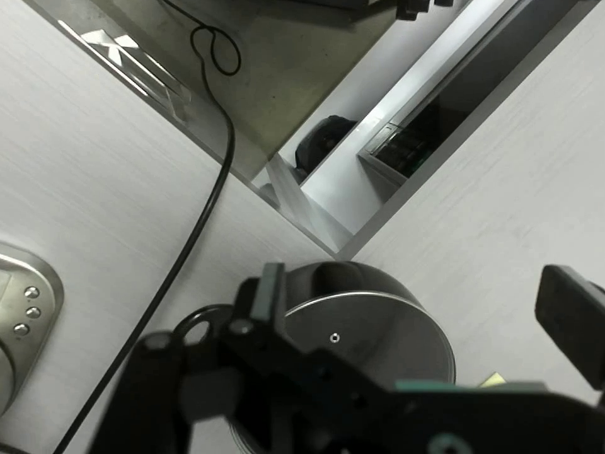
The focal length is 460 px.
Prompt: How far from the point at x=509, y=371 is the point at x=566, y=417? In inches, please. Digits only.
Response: 25.9

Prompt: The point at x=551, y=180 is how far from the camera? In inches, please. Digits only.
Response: 22.6

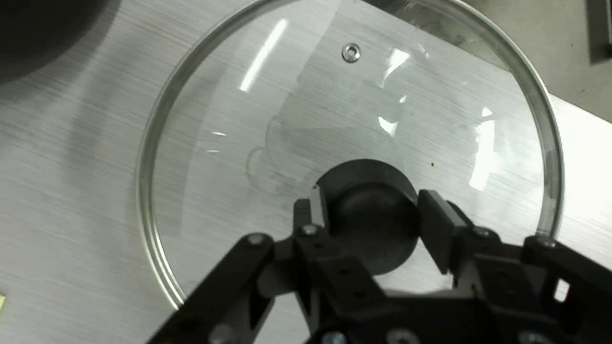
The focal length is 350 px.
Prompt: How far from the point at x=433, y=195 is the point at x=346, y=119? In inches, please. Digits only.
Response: 4.9

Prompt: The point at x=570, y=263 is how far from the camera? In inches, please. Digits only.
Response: 4.3

